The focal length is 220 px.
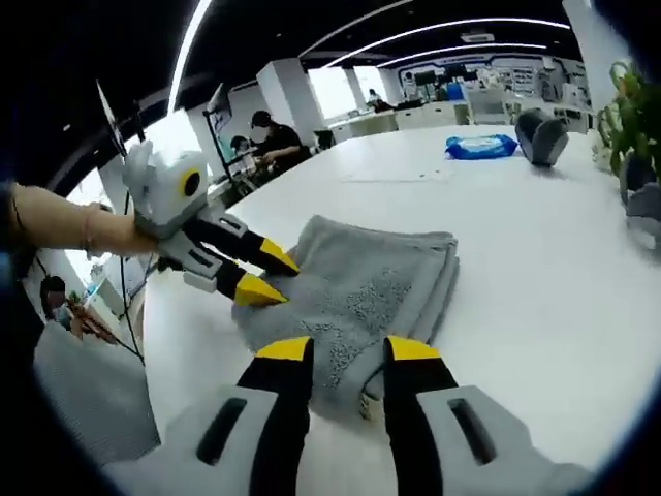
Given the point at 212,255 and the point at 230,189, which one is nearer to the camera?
the point at 212,255

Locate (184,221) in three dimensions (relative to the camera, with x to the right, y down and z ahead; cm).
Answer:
(-15.0, -1.8, 16.7)

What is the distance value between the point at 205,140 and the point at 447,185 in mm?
4985

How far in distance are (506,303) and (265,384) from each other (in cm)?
17.8

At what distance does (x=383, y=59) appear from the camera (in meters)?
5.049

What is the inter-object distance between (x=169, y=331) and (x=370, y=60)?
7600 mm

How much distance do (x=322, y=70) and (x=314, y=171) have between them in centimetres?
578.4

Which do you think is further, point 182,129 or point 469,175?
point 182,129

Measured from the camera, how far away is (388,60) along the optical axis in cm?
503.5

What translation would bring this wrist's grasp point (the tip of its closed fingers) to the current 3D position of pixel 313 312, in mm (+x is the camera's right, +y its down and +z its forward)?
(-34, 0, 34)

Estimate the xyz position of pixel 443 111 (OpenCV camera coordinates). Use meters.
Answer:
(1.155, -1.478, 1.977)

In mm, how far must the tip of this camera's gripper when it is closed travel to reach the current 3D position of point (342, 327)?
16

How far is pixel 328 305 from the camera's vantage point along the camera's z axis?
0.163 metres

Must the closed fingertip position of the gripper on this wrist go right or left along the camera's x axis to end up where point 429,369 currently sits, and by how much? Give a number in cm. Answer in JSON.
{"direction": "right", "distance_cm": 2.3}

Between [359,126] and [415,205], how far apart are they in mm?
3189

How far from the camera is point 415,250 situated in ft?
0.552

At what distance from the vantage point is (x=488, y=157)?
37.3 centimetres

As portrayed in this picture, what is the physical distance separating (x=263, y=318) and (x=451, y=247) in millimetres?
166

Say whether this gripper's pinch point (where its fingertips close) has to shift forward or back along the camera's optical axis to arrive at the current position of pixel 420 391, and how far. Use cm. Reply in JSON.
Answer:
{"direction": "back", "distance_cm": 6.9}

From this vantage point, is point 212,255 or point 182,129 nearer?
point 212,255

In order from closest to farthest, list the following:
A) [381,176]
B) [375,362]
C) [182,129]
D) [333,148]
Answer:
[375,362] < [381,176] < [333,148] < [182,129]

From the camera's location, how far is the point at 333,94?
4856 mm

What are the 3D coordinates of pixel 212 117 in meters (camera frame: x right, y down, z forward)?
(-1.237, -1.172, 1.558)

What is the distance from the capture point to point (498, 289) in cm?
15.0

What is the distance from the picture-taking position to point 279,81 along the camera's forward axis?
11.143 ft

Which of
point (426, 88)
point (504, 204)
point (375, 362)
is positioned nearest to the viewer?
point (375, 362)

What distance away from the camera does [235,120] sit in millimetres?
3841
